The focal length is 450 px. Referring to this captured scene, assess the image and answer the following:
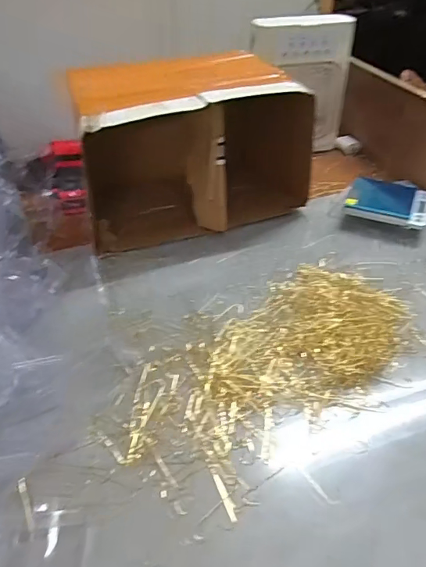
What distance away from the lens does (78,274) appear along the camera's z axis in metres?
0.640

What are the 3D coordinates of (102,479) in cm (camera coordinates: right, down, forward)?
(-10.2, 18.1, 42.2)

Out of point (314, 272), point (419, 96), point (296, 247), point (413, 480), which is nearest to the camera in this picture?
point (413, 480)

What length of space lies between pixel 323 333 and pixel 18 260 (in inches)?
16.13

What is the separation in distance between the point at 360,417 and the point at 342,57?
756 mm

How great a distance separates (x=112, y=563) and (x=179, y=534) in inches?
2.22

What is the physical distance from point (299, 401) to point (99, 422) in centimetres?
20.9

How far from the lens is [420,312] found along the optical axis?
585mm

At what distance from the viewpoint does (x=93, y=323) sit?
574 millimetres

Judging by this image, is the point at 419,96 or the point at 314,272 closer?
the point at 314,272

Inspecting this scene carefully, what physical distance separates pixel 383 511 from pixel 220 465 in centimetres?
14.8

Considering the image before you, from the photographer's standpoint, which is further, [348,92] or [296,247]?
[348,92]

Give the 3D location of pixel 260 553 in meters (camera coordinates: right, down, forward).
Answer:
(0.039, 0.223, 0.376)

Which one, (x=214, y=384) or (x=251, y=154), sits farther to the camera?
(x=251, y=154)

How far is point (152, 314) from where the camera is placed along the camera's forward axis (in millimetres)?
592

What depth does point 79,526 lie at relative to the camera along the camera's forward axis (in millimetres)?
394

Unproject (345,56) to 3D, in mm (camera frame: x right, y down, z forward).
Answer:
(272, -464, 918)

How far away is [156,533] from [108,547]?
41mm

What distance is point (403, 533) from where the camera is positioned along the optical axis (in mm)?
379

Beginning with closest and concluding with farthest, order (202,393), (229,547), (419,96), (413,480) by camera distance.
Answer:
(229,547), (413,480), (202,393), (419,96)

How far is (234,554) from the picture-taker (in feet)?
1.230

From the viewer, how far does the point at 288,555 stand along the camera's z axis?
0.374 m

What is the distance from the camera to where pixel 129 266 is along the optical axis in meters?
0.671
